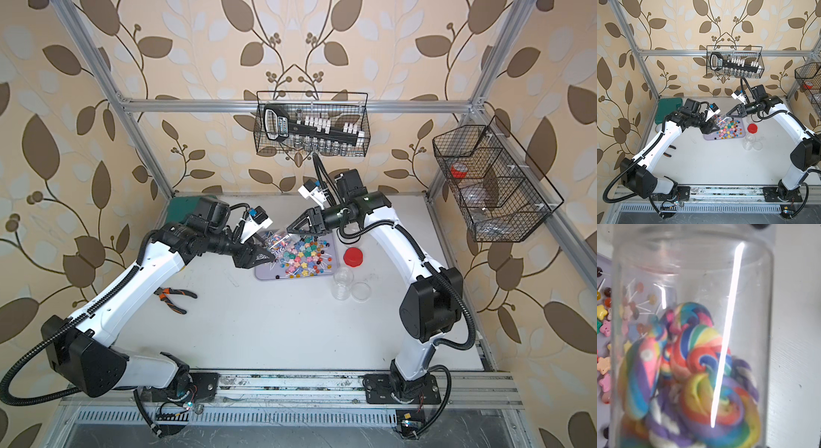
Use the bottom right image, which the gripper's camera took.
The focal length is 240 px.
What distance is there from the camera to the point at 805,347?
1.481ft

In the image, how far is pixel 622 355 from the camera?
79 mm

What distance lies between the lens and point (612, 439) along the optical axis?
7.9 centimetres

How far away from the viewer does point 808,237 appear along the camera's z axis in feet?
1.835

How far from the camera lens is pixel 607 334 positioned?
344 mm

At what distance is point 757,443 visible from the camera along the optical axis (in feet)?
0.268
